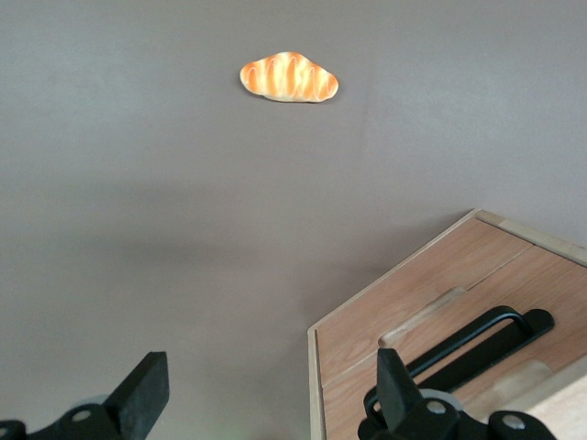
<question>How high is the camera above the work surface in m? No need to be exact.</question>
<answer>approx. 0.54 metres</answer>
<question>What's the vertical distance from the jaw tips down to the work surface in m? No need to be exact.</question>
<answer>approx. 0.39 metres</answer>
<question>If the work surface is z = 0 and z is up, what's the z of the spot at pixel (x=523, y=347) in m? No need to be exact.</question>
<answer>approx. 0.27 metres</answer>
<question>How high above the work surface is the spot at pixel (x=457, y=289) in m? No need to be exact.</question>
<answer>approx. 0.15 metres</answer>
